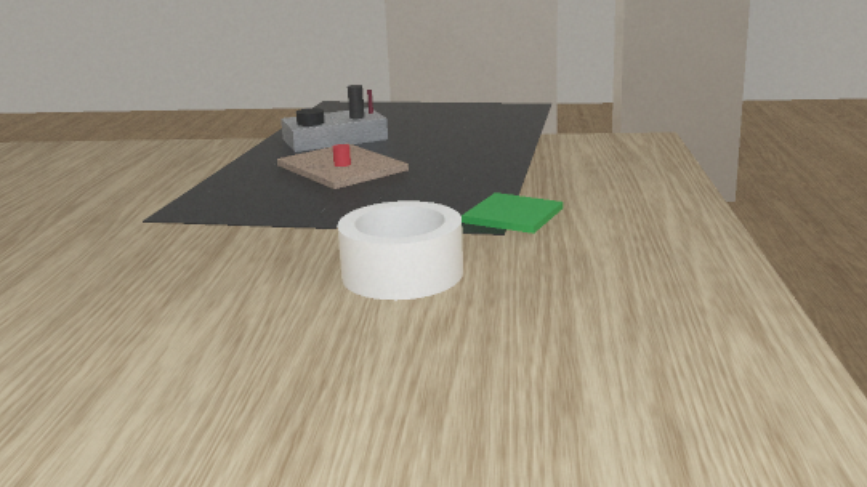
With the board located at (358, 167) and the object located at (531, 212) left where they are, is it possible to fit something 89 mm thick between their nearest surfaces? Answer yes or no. Yes
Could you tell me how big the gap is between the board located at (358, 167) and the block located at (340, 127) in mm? 21
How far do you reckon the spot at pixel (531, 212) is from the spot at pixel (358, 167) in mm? 255
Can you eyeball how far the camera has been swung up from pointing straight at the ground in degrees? 68
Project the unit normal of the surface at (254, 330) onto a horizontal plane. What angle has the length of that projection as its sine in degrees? 0
